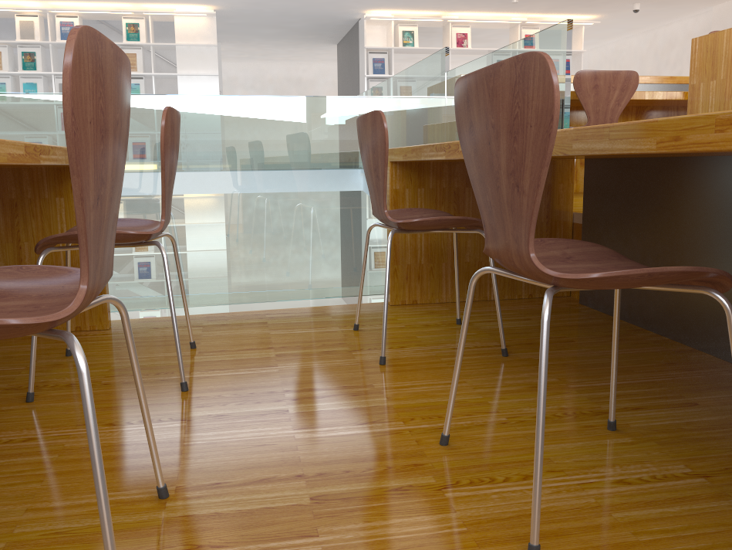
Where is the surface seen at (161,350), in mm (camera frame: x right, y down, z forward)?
(-621, 228, 2069)

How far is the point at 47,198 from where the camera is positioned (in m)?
2.23

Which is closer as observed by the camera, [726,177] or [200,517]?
[200,517]

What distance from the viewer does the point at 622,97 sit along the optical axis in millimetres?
3814

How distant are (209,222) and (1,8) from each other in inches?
253

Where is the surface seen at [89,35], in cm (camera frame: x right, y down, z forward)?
(-28, -24, 69)

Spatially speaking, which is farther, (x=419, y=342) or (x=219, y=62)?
(x=219, y=62)

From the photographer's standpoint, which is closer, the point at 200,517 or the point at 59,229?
the point at 200,517

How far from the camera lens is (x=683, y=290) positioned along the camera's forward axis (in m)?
1.06

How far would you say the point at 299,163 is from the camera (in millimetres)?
2559

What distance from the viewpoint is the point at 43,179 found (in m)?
2.22

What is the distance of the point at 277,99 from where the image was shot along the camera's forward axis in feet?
8.21

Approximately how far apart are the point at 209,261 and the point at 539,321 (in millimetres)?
1210

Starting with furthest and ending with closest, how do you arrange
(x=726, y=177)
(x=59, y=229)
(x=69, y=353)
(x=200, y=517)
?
1. (x=59, y=229)
2. (x=69, y=353)
3. (x=726, y=177)
4. (x=200, y=517)

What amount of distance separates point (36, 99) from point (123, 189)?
40cm

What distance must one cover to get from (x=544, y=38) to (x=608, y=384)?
1808 millimetres

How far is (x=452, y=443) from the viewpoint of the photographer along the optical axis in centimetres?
136

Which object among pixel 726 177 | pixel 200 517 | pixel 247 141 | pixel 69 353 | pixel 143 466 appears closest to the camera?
pixel 200 517

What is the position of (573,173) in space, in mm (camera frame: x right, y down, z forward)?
(829, -405, 2745)

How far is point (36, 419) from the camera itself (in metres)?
1.51

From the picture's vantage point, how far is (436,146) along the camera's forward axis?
200 cm

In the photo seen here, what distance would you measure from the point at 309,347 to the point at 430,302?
771mm

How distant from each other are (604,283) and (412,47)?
7.85m
